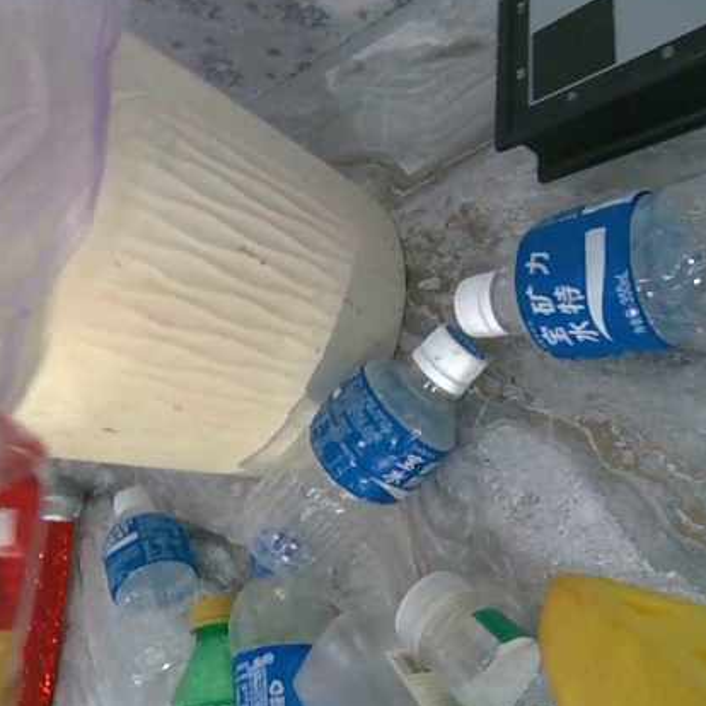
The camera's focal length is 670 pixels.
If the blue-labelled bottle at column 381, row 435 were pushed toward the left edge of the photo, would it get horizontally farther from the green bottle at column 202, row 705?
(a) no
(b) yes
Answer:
(a) no
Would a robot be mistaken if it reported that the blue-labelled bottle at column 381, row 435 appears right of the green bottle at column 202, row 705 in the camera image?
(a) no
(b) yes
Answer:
(a) no
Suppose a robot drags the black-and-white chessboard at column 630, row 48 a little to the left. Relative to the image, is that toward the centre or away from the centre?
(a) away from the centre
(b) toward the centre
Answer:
(b) toward the centre
